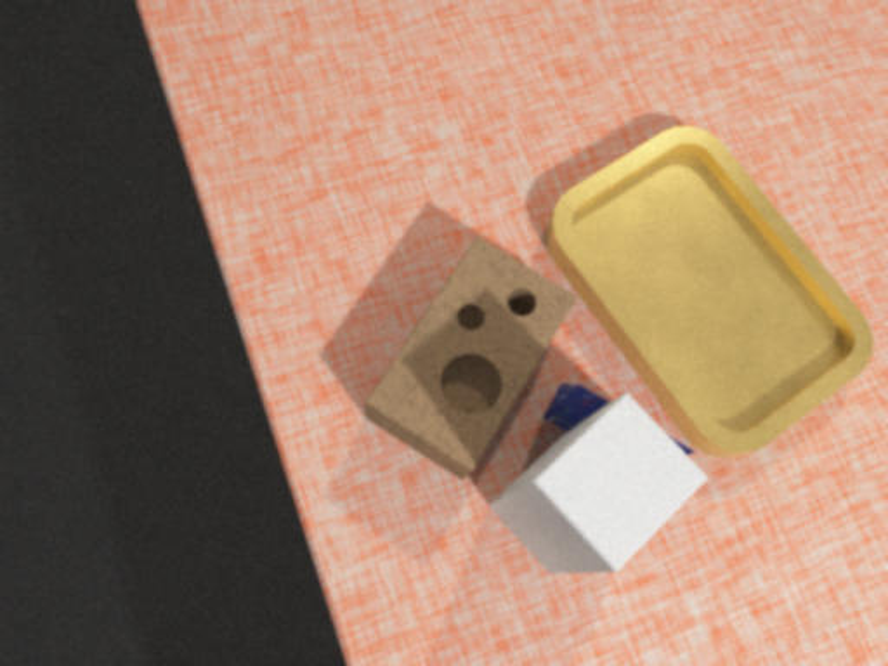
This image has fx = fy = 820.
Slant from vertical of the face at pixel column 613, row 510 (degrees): 90
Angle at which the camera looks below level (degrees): 73
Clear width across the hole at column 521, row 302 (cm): 1.2
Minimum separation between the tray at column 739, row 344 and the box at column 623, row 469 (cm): 4.2
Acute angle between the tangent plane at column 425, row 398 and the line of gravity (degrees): 90
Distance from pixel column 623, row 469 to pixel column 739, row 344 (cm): 13.7
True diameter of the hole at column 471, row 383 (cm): 2.4
